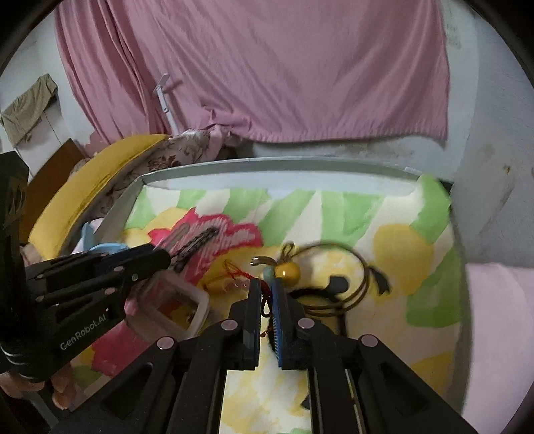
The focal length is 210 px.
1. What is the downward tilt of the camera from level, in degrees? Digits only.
47
